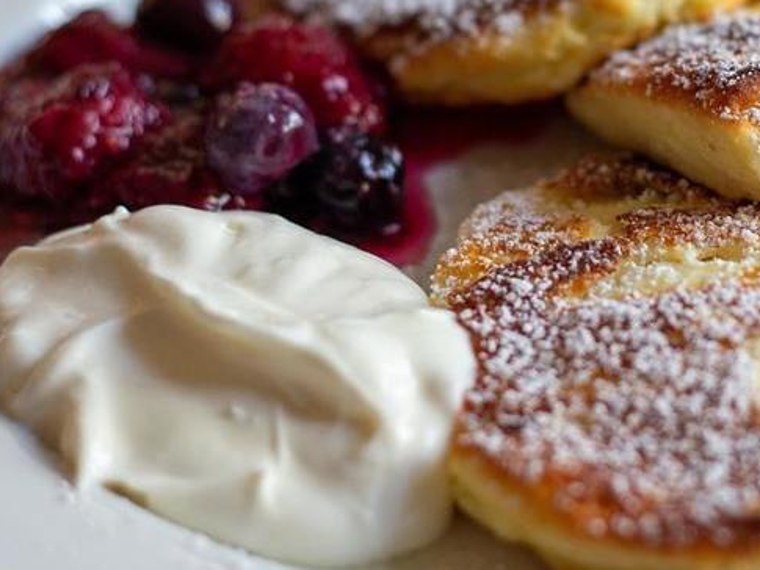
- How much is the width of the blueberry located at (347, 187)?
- 1.3 cm.
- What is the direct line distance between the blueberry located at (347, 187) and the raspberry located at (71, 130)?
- 3.5 cm.
